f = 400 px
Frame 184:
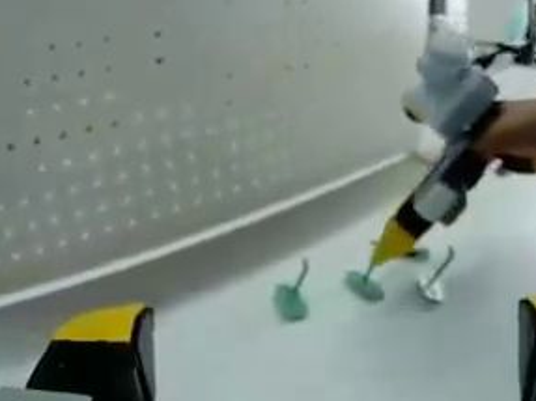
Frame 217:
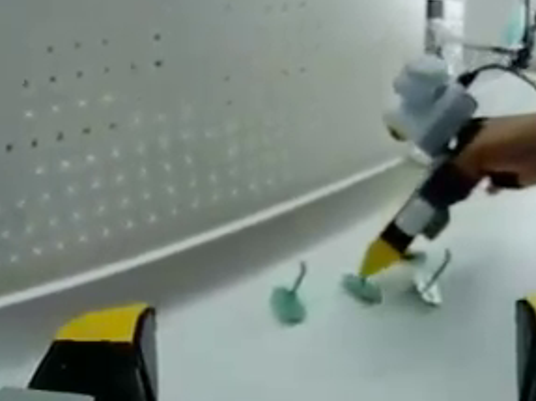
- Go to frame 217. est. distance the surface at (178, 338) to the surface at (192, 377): 46mm.
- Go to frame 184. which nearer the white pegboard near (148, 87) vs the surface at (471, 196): The white pegboard near (148, 87).
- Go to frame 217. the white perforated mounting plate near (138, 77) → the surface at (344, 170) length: 331mm.
